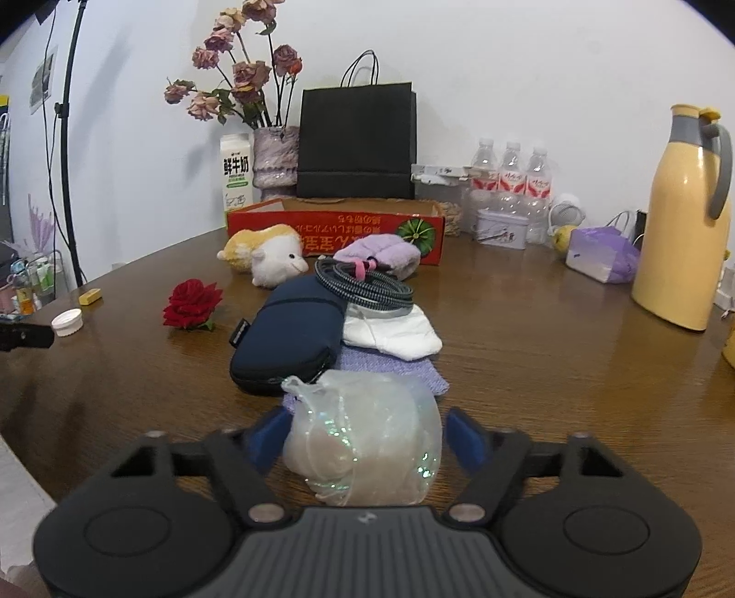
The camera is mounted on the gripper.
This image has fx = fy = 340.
### What is the direct line distance between the red box at (x=336, y=230) and the dark pouch at (x=290, y=336)?
0.292 m.

### What is the direct line distance between the spot at pixel (x=95, y=451) and the spot at pixel (x=400, y=389)?
0.183 m.

### What is the direct line distance between the spot at pixel (x=109, y=442) and the spot at pixel (x=481, y=344)?
0.280 m.

### What is the direct line distance between the spot at pixel (x=157, y=363) and the spot at pixel (x=206, y=126)?
0.909 m.

### What's the z-distance of the dark pouch at (x=290, y=336) from the camera?
0.210 m.

### How far is the spot at pixel (x=109, y=442) from me, looking through this camera?
0.154 m.

